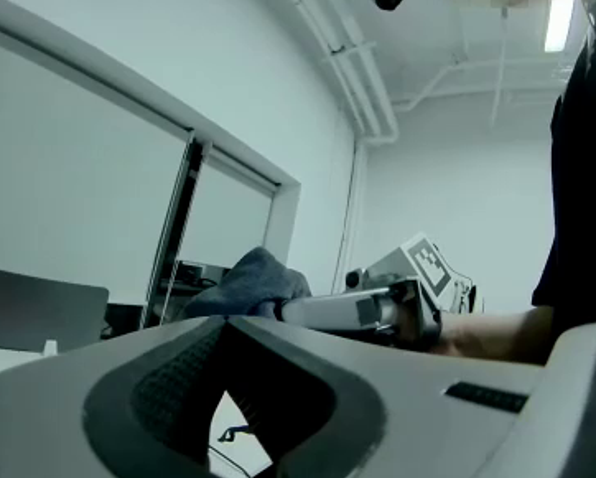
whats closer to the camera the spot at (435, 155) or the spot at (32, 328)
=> The spot at (32, 328)
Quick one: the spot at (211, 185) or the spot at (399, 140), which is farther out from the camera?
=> The spot at (399, 140)
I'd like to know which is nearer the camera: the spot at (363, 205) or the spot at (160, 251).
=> The spot at (160, 251)
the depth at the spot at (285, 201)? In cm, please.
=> 173 cm
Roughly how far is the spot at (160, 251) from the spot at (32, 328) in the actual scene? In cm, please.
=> 63 cm
